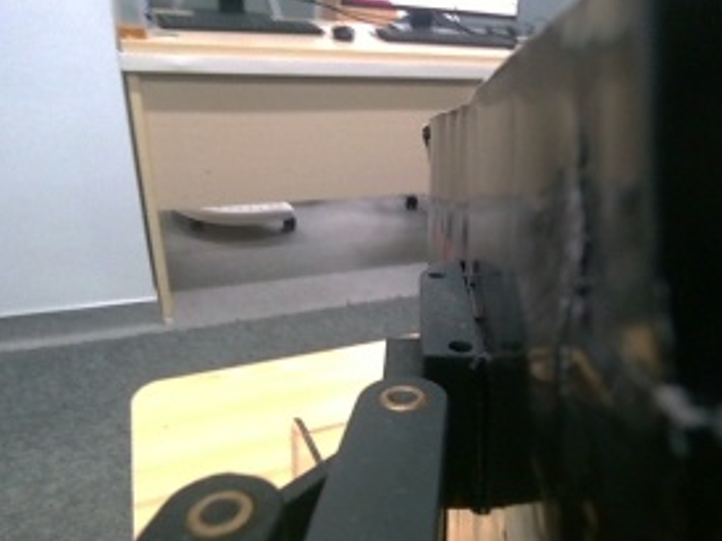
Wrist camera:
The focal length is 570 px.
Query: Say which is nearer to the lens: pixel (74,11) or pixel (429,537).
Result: pixel (429,537)
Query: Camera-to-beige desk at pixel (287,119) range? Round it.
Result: 1.5 metres
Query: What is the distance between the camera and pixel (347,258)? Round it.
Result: 2.0 metres
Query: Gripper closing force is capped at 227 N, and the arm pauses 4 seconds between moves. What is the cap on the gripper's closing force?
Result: 227 N
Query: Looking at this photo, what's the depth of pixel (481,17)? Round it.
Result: 1.9 metres
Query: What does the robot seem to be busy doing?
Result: Possibly handling a dark, glossy object
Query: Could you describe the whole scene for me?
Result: A black gripper is seen up close beside a large, dark, shiny surface that fills the right side of the view, with a pale wooden board below. Behind it, a beige desk with keyboards and a mouse on top stands on a grey floor, next to a pale blue-grey panel on the left.
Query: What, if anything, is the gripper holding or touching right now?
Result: A dark, glossy, flat-sided object
